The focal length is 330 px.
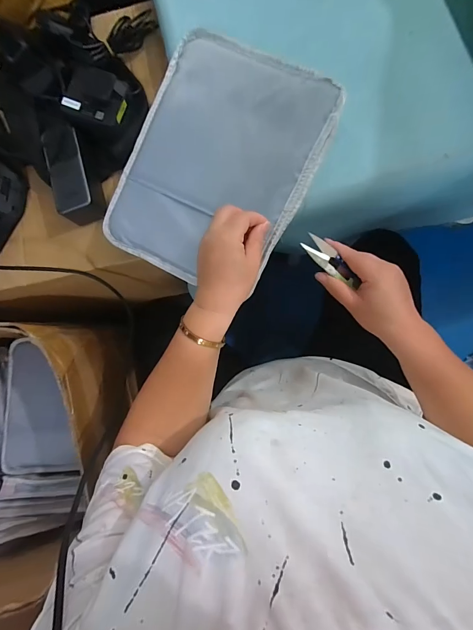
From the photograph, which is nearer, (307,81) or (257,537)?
(257,537)

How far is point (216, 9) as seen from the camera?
480 mm

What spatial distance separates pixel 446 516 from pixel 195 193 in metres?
0.410

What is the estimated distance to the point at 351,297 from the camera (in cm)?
38.0

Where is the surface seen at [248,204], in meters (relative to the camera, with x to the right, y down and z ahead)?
(0.016, -0.140, 0.412)

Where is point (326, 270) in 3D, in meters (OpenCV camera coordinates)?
(0.107, -0.053, 0.387)

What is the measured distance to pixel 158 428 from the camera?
36.3cm

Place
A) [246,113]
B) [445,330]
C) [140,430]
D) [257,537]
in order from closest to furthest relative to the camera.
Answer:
[257,537], [140,430], [246,113], [445,330]

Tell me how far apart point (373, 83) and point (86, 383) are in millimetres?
617

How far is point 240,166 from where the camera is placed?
0.417m

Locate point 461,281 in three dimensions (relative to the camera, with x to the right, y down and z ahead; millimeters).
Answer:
(749, -113, 1075)

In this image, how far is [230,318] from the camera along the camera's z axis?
0.362 meters

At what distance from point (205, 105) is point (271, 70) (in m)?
0.090

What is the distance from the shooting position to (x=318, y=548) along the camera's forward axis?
0.205 metres

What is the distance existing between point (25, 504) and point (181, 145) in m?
0.771

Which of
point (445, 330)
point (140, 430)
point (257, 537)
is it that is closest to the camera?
point (257, 537)

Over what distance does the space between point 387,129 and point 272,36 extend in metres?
0.213

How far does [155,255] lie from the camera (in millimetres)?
436

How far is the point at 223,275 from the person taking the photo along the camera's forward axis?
13.65 inches

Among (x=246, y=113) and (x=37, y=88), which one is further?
(x=37, y=88)

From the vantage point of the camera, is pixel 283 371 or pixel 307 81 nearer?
pixel 307 81

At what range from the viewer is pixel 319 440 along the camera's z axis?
27.1 cm

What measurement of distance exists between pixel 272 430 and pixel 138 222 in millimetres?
317
